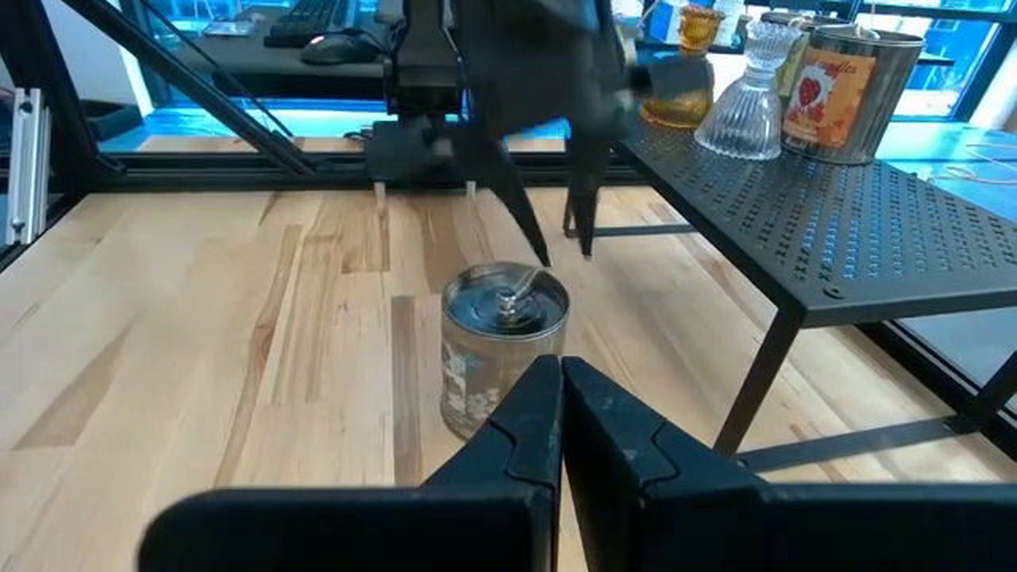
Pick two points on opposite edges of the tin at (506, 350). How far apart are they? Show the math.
Real span ≈ 6.8 cm
Opposite edges: (442, 350), (561, 350)
Span in the image = 561 - 442 = 119 px
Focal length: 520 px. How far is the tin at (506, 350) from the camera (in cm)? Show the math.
Distance = focal length · real span / span in the image = 520 · 6.8 / 119 = 29.7 cm
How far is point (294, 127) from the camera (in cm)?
75.9
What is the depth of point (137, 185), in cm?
56.3
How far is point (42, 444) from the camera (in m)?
0.30
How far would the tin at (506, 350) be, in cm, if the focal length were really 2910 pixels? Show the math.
Distance = focal length · real span / span in the image = 2910 · 6.8 / 119 = 166.3 cm
